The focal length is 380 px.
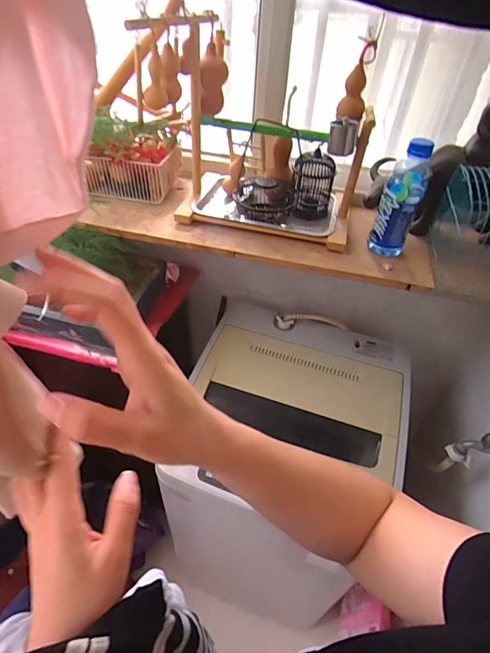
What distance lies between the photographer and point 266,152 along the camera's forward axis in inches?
31.63

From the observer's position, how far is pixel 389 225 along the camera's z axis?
2.259ft

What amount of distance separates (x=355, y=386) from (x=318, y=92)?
673 millimetres

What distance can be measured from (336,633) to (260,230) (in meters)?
1.103

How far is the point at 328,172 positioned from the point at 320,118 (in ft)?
0.631

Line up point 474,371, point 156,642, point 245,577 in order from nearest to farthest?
point 156,642 < point 474,371 < point 245,577

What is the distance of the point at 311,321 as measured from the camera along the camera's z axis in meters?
0.981

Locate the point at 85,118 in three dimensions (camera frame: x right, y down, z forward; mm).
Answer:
(-113, -147, 268)

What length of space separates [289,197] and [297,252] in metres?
0.150

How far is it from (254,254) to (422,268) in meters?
0.318

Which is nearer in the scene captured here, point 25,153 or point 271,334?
point 25,153

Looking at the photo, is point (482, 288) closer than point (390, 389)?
Yes

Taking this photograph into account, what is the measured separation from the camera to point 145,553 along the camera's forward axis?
1.311 metres

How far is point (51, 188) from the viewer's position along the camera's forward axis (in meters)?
0.287

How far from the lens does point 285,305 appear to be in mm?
1058

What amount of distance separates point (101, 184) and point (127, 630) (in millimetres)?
809

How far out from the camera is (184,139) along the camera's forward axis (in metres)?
0.903

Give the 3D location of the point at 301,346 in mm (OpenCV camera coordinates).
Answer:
(142, 49, 948)

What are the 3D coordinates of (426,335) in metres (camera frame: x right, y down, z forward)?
(0.489, 0.025, 1.020)

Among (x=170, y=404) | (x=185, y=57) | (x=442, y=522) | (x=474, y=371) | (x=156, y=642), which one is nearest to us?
(x=170, y=404)

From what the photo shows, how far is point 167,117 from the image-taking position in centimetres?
69.6

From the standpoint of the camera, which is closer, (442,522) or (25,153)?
(25,153)

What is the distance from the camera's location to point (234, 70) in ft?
2.860
